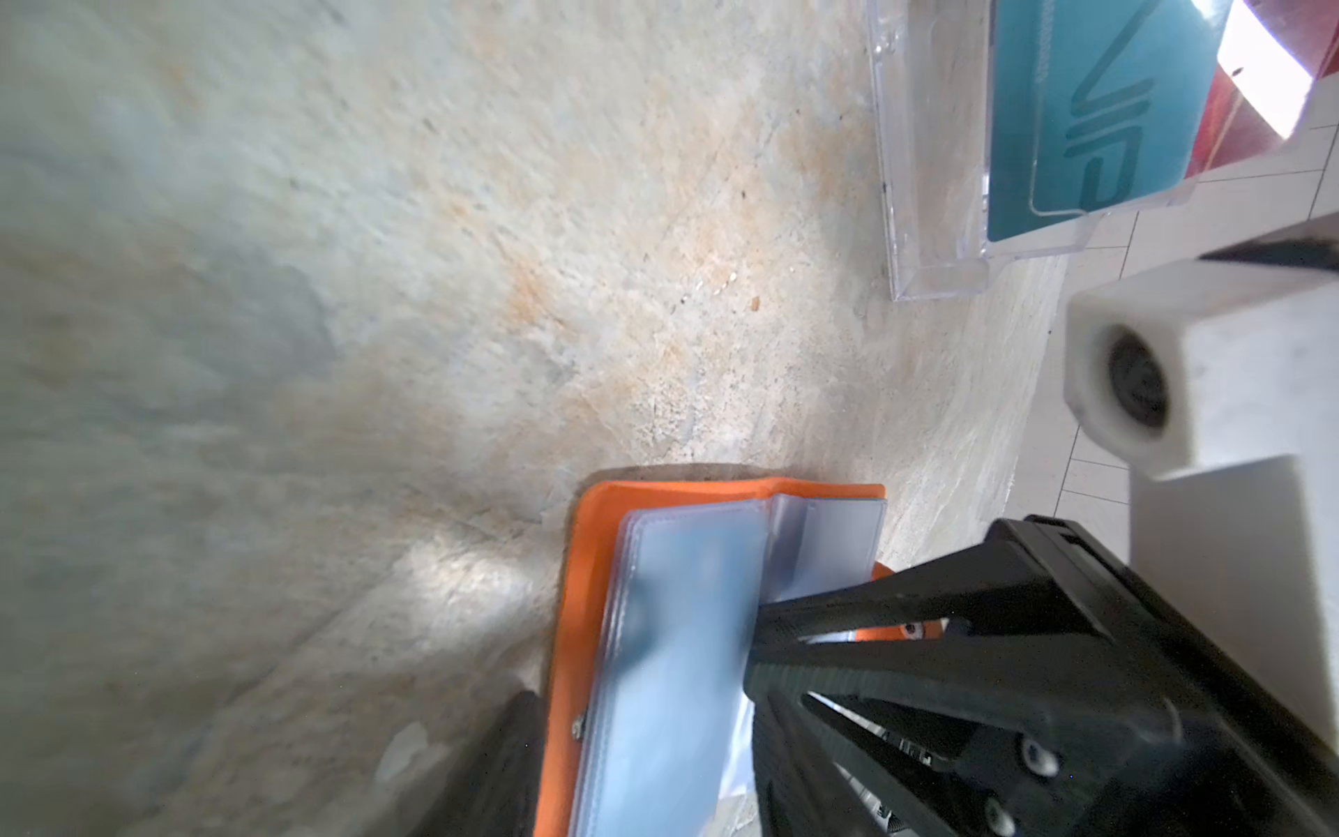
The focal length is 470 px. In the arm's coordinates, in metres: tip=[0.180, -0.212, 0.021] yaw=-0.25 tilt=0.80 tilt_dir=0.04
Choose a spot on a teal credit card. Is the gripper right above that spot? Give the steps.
Teal credit card: pixel (1104, 71)
Spot straight below the gripper: (616, 695)
Offset right in the picture ≈ 0.158 m
Offset up in the picture ≈ 0.140 m
Picture right, in the arm's axes = (cos(yaw), sin(yaw)) = (cos(-0.25), sin(-0.25)) = (0.969, -0.247)
Picture up, in the arm's axes = (-sin(yaw), cos(yaw)) = (0.247, 0.969)
Move = offset right × picture right + offset up × picture up = 0.158 × (0.969, -0.247) + 0.140 × (0.247, 0.969) = (0.188, 0.097) m
New position = tip + move = (0.180, -0.212) + (0.188, 0.097) = (0.368, -0.115) m
Distance to move = √(0.188² + 0.097²) = 0.212 m
Lined up (within 0.02 m)? 0.212 ≥ 0.02, so no
